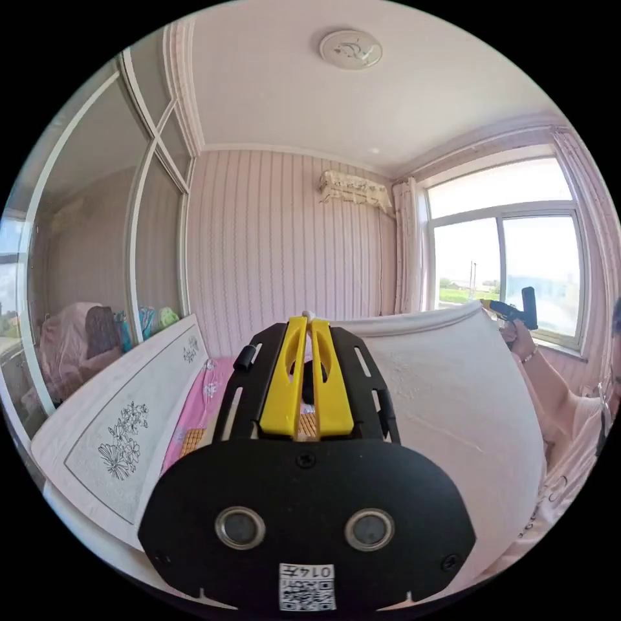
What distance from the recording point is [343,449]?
0.05m
